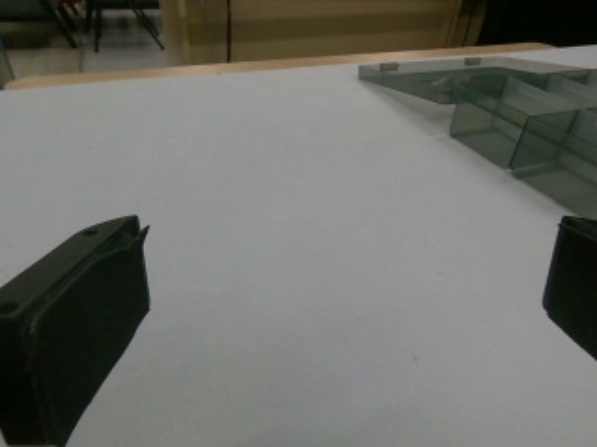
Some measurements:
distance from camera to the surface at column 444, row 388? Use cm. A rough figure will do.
approx. 14cm
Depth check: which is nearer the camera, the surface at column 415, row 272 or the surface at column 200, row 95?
the surface at column 415, row 272
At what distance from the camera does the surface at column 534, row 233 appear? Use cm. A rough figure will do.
approx. 22cm
